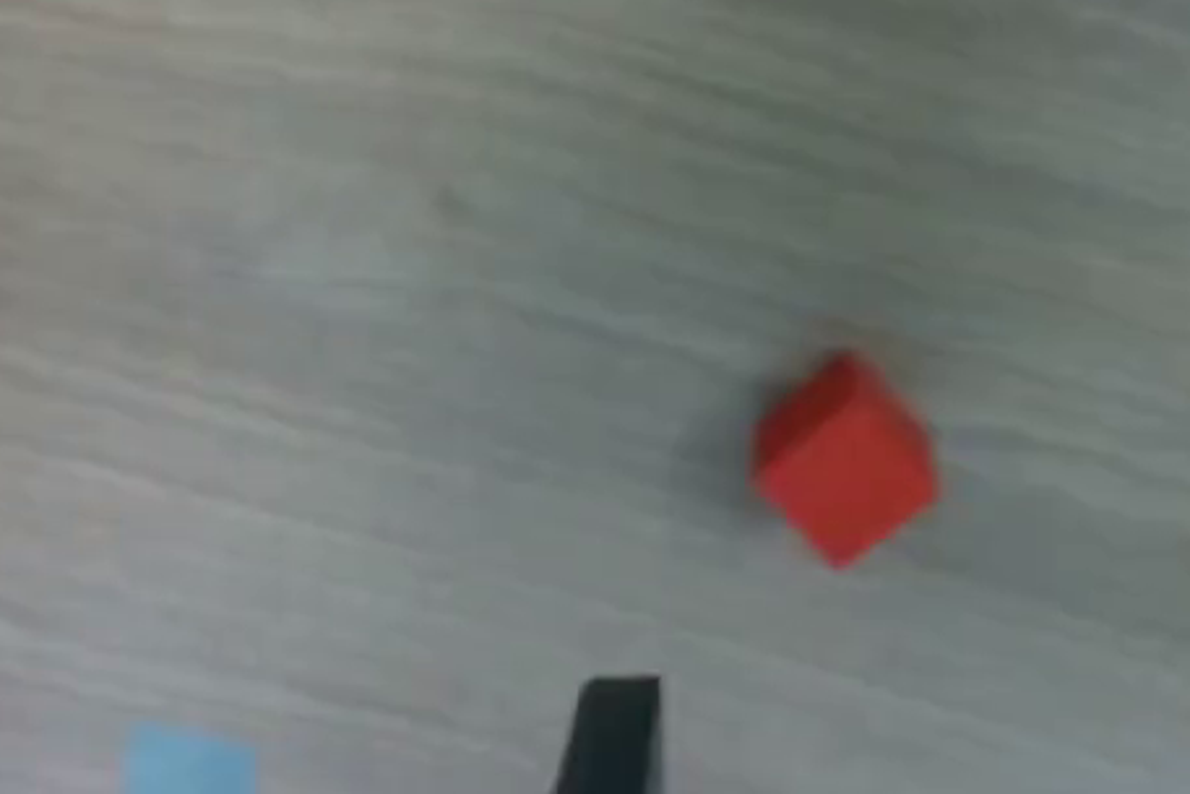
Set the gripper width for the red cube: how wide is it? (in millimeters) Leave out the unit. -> 32
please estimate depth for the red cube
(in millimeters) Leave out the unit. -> 292
